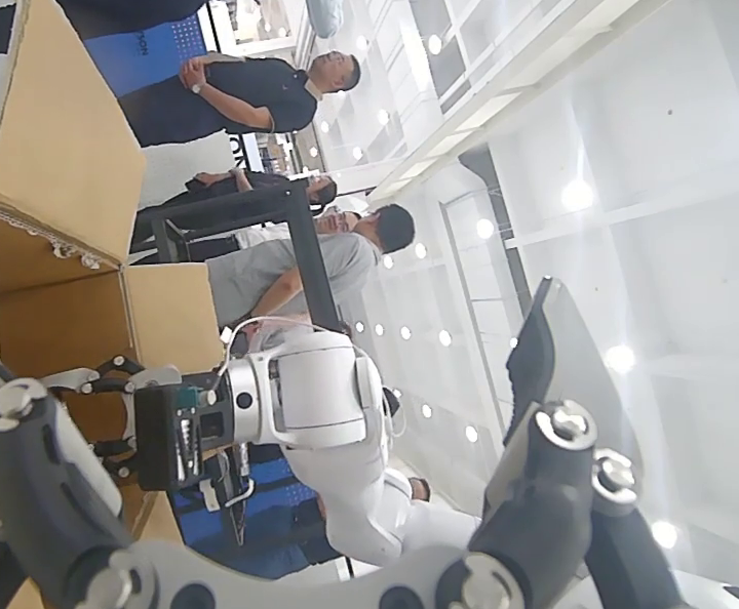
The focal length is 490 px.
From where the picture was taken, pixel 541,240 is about 5.6 metres away.
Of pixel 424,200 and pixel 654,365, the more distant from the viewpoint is pixel 424,200.
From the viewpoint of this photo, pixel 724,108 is 4.2 metres away.
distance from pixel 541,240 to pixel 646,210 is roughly 1.2 metres
